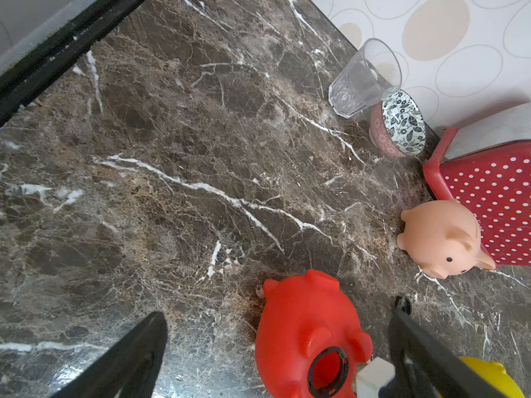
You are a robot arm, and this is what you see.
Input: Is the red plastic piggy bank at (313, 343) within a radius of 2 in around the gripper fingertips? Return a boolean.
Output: False
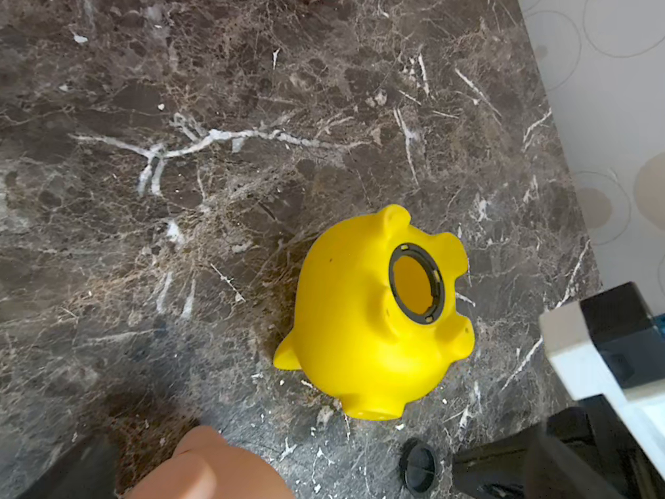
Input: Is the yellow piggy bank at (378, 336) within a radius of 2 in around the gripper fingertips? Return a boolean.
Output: False
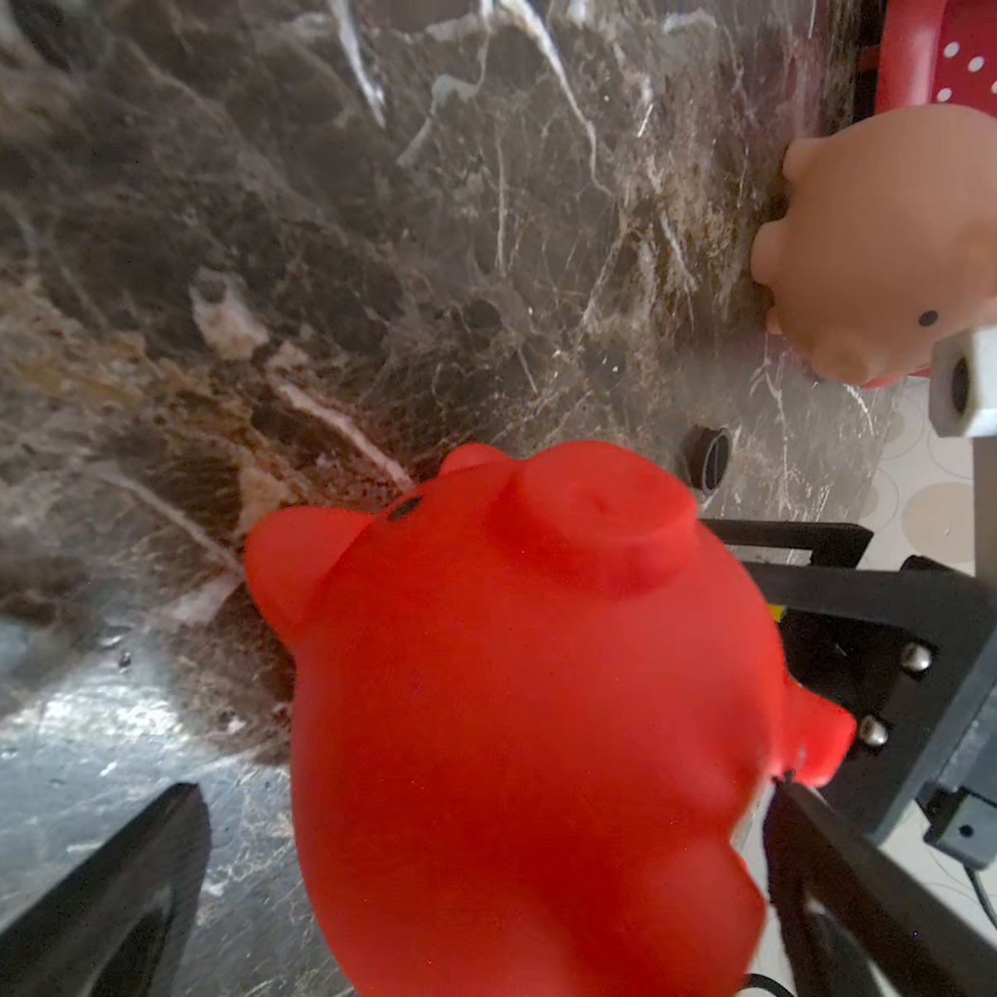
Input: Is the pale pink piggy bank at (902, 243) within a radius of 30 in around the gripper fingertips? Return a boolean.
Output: True
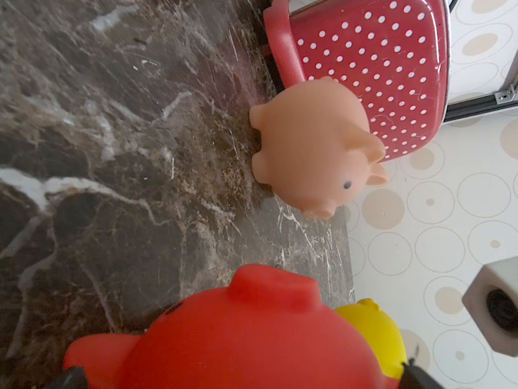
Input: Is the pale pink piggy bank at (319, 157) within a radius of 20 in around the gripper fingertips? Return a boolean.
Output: True
